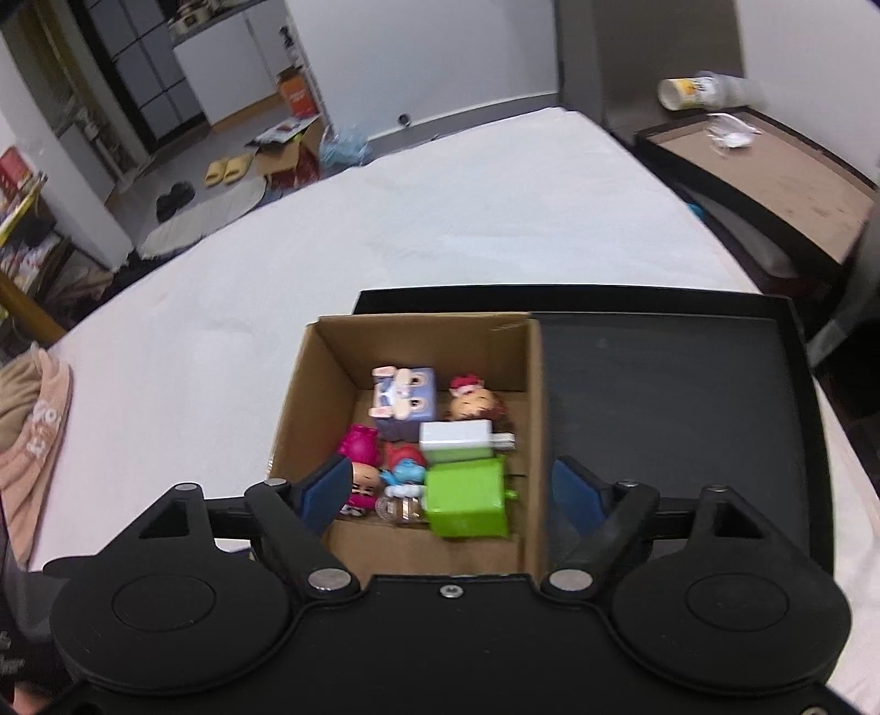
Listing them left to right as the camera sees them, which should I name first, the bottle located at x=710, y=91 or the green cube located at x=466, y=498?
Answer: the green cube
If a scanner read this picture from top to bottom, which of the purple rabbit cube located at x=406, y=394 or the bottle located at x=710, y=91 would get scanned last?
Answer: the purple rabbit cube
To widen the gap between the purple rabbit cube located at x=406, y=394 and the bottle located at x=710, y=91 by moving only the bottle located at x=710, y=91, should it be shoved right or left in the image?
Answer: right
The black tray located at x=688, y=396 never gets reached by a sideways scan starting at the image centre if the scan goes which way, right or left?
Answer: left
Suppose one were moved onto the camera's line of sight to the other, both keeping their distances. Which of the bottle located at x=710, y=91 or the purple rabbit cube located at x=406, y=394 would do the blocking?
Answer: the purple rabbit cube
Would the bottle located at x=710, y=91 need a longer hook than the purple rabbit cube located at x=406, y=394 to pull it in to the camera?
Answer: yes
